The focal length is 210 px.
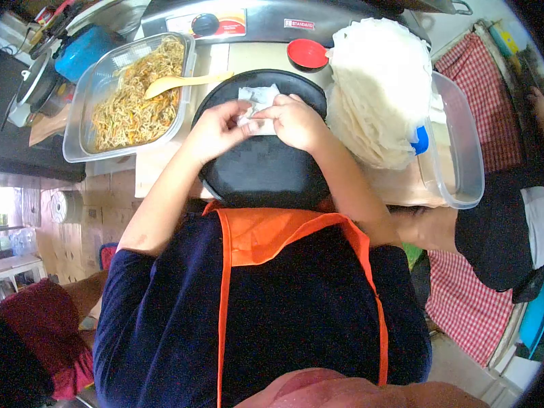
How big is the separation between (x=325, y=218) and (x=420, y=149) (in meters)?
0.272

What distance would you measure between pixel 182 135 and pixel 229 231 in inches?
9.11

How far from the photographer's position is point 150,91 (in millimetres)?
290

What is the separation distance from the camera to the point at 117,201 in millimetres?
988

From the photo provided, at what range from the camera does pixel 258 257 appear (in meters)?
0.239

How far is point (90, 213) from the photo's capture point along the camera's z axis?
3.115ft

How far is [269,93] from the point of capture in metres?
0.362

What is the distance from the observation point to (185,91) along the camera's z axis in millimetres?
307

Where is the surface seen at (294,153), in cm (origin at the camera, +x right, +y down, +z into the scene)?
(4.2, -9.6, 38.9)

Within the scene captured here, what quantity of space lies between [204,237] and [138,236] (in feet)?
0.339

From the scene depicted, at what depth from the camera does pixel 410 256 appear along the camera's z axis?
1.088m

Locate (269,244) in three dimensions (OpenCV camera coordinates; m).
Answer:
(-0.002, 0.051, 0.261)

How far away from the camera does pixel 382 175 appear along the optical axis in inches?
15.42

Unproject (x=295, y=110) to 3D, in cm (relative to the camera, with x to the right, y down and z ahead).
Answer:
(3.7, -14.3, 29.7)

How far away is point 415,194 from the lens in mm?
410

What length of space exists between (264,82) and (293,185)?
0.219 metres

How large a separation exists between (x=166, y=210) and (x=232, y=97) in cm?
25.2
